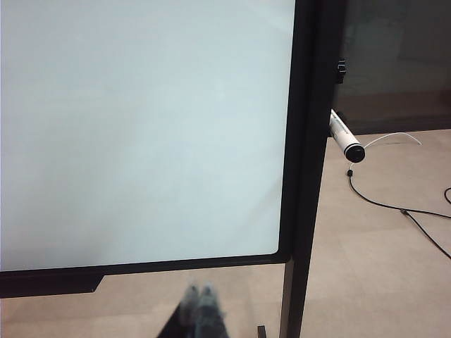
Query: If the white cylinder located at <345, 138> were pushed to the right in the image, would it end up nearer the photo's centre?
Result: no
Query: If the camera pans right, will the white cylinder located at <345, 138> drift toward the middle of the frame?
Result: yes
